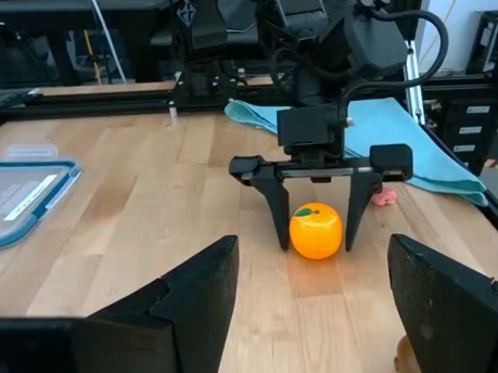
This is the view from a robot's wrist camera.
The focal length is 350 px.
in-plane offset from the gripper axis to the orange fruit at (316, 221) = Right 2 cm and down 8 cm
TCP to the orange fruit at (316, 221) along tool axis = 20 cm
